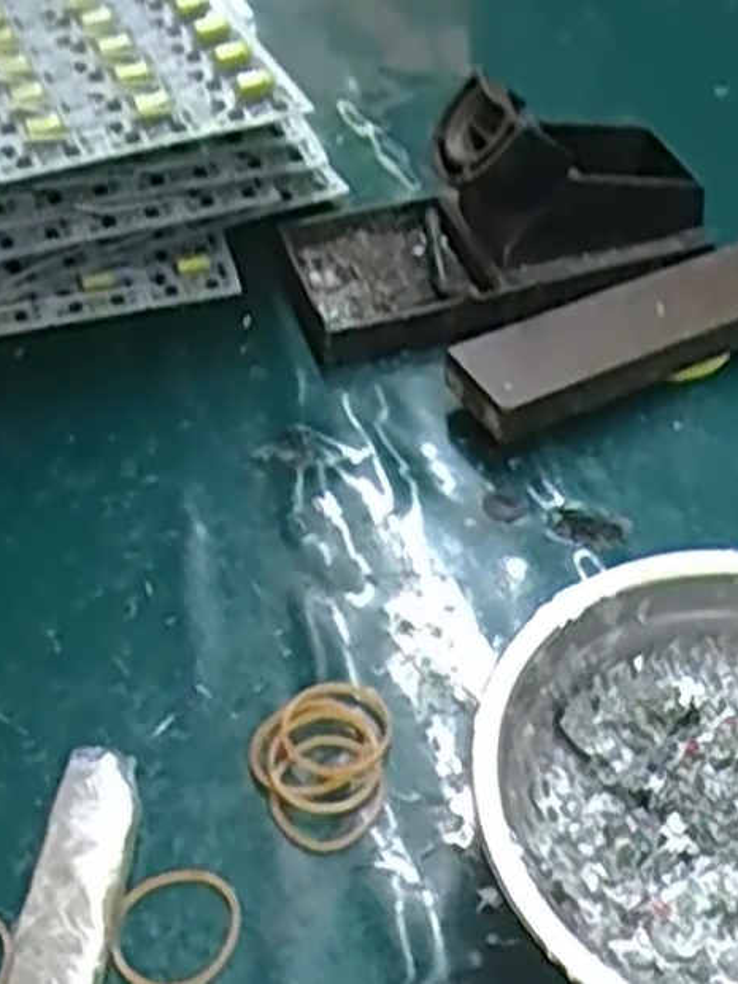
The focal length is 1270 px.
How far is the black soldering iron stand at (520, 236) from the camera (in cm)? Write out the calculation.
Opposite edges: (296, 313), (687, 167)
Real size ≈ 14.9 cm
Size in pixels = √((687 - 296)² + (313 - 167)²) = 417 px
Distance = focal length · real size / size in pixels = 1270 · 14.9 / 417 = 45.4 cm
